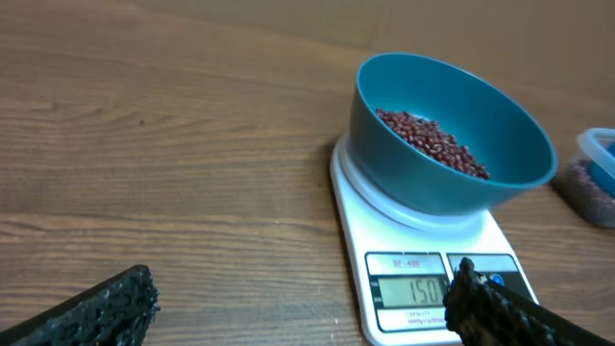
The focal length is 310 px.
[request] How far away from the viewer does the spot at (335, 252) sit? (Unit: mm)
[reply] About 253 mm from the camera.
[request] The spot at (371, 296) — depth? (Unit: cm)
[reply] Roughly 21.5 cm from the viewpoint.
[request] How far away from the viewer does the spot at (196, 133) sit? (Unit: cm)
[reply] Somewhere near 30.5 cm.
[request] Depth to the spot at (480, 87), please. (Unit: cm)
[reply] It's 30.2 cm away.
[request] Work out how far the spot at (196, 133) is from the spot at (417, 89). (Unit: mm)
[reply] Around 228 mm, point to point.
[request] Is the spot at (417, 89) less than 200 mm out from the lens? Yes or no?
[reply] no
